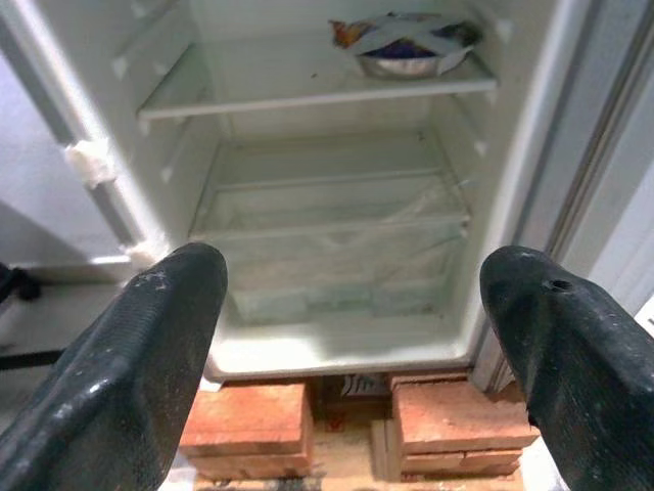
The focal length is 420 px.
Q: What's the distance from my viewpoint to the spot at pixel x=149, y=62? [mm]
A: 463
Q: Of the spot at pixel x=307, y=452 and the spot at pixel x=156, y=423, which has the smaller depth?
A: spot at pixel x=156, y=423
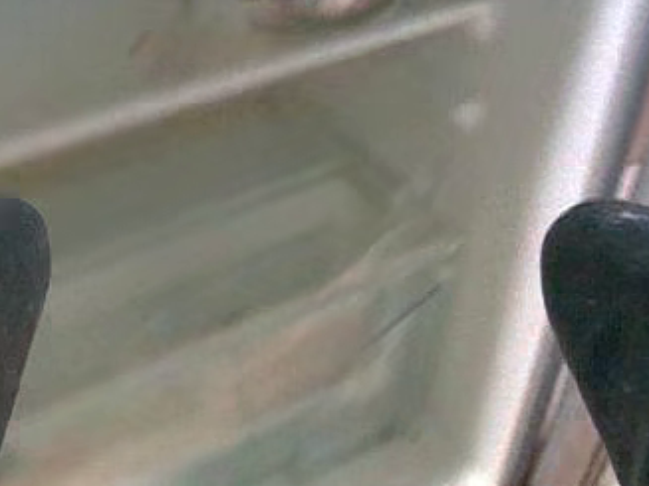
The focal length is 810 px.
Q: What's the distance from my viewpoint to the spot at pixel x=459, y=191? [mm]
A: 565
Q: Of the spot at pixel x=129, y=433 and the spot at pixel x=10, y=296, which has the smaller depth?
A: spot at pixel x=10, y=296
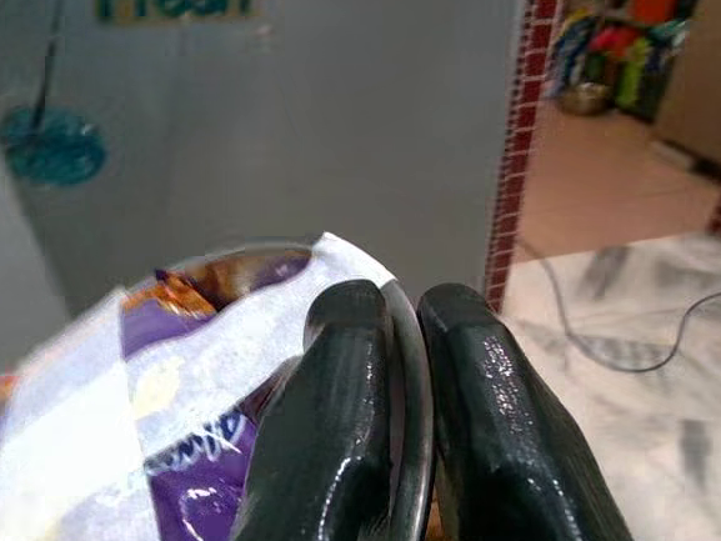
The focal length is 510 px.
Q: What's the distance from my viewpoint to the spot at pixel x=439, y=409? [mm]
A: 79
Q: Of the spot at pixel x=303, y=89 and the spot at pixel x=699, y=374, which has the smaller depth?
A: spot at pixel x=303, y=89
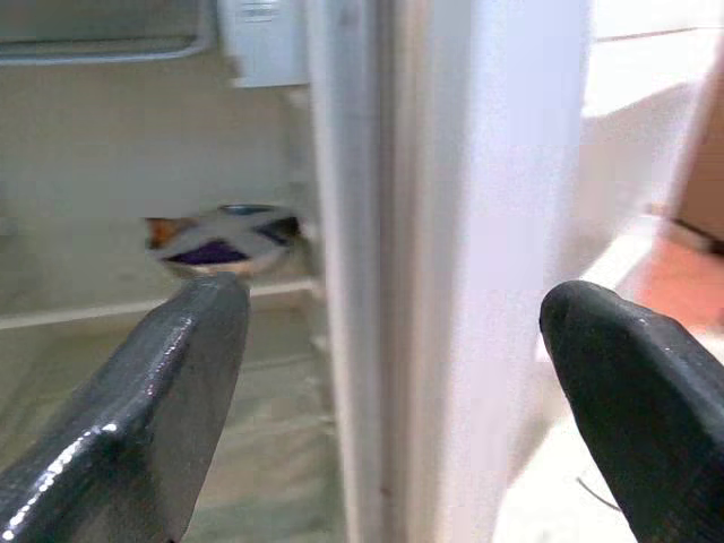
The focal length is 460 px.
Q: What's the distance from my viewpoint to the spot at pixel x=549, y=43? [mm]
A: 182
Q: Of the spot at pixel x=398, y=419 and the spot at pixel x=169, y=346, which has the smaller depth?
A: spot at pixel x=169, y=346
